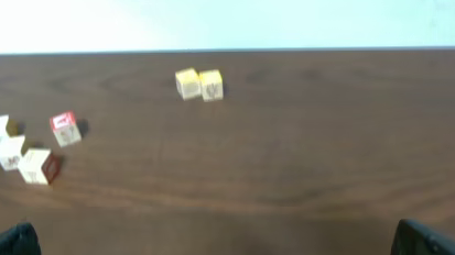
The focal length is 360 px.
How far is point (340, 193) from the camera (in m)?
0.376
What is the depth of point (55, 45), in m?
0.652
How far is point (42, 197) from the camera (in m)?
0.413
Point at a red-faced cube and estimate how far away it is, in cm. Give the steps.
Location: (63, 123)
Edge pixels: (60, 114), (70, 143)
Apparent size = √((70 − 60)² + (143 − 114)²) = 31 px
Actual size ≈ 4.0 cm
Distance from the camera = focal length × actual size ÷ apparent size = 360 × 4.0 ÷ 31 = 46.5 cm
